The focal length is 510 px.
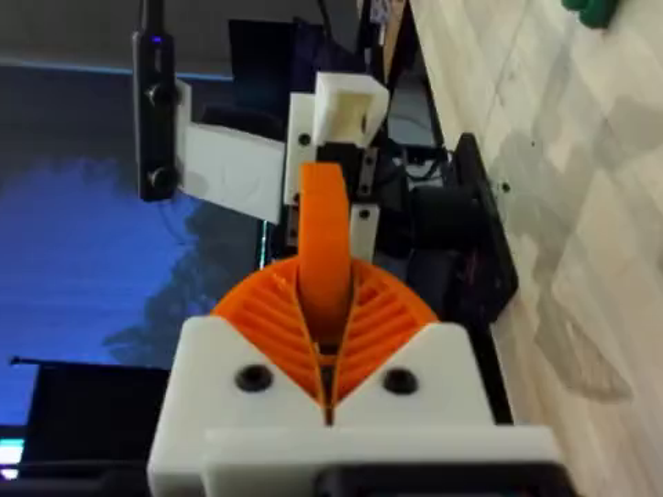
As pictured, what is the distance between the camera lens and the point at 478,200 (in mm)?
484

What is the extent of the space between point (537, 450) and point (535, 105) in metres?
0.358

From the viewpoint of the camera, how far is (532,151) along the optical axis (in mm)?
410

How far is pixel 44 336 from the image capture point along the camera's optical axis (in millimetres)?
2333

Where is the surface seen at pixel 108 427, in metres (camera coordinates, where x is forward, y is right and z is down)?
(1.448, -0.646, 0.518)

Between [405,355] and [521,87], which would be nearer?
[405,355]

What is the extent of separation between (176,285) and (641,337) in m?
2.469

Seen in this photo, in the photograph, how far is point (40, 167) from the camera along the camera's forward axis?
275.8 cm

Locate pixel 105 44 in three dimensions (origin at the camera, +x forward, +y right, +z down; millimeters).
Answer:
(3069, -1402, -1267)

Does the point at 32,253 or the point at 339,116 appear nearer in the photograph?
the point at 339,116

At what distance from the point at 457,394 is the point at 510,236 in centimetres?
33.3

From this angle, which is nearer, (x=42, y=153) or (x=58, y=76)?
(x=42, y=153)

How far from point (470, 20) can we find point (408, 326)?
0.506m

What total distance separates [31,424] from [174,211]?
150.1cm

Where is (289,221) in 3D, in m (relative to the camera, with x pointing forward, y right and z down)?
(0.356, -0.030, -0.019)

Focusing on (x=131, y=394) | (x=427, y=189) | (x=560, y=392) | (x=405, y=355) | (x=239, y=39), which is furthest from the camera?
(x=239, y=39)

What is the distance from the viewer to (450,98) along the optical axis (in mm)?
620

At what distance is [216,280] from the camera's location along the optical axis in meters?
2.593

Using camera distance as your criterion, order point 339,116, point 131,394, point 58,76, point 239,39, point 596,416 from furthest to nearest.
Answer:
point 58,76 > point 239,39 > point 131,394 > point 596,416 > point 339,116

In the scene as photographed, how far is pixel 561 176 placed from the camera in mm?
366

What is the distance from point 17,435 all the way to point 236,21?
1951 millimetres

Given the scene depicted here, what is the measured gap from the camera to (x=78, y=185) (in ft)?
8.974

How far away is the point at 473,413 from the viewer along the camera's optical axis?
0.129 metres
